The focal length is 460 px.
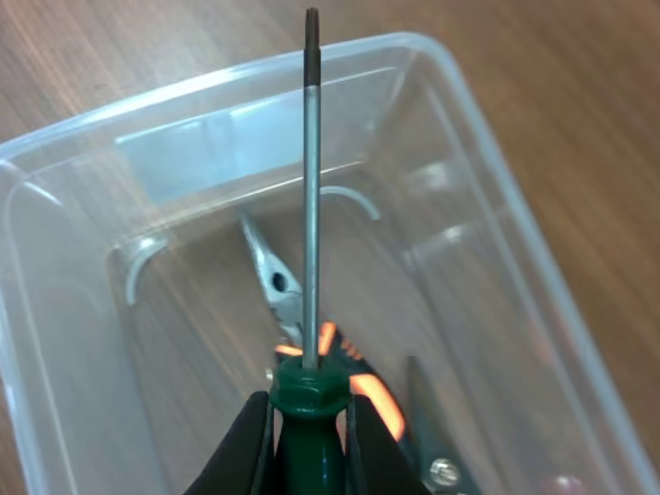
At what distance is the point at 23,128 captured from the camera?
0.252 m

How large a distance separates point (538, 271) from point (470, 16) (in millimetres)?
175

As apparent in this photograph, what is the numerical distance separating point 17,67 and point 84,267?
0.129 metres

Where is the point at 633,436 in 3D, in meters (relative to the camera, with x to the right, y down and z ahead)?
(0.168, 0.105, 0.261)

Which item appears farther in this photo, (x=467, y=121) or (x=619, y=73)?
(x=619, y=73)

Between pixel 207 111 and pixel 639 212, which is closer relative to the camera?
pixel 207 111

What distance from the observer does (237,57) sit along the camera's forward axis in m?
0.280

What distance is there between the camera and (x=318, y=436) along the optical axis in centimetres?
8.6

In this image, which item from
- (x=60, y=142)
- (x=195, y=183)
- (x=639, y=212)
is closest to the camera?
(x=60, y=142)

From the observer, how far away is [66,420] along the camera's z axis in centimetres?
22.3

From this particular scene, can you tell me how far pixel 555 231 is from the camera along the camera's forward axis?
11.14 inches

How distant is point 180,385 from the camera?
234 mm

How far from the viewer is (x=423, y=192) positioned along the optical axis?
0.908 feet

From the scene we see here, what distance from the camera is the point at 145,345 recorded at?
236 millimetres

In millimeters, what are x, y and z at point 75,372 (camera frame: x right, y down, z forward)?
(-130, 64, 228)

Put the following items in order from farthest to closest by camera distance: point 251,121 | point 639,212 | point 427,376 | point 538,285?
point 639,212
point 538,285
point 427,376
point 251,121

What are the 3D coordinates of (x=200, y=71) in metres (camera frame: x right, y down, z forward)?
(-0.078, -0.106, 0.274)

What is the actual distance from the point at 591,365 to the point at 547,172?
0.117 m

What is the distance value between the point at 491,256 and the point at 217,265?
15.8cm

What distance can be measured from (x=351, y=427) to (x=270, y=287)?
16.7 centimetres

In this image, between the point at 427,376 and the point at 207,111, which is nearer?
the point at 207,111

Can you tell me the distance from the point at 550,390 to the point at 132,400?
0.225 meters

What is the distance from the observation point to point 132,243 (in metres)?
0.247
